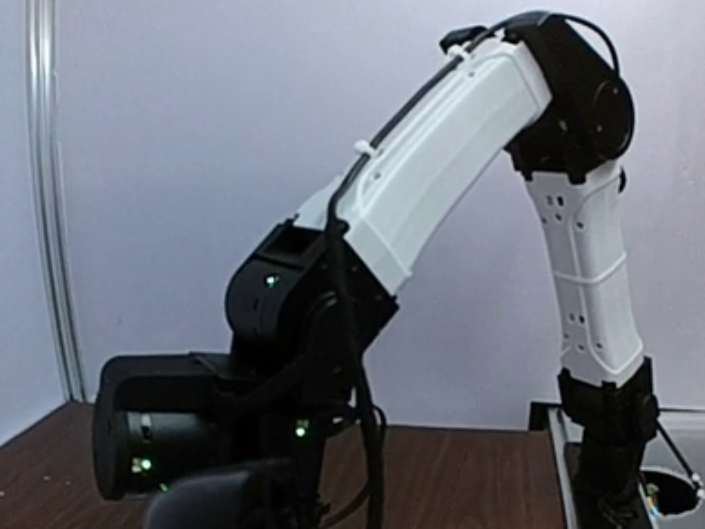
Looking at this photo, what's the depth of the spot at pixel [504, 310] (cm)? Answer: 76.2 cm
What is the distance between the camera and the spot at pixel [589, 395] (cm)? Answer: 49.8 cm
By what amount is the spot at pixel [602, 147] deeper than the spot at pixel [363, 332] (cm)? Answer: 8.0 cm
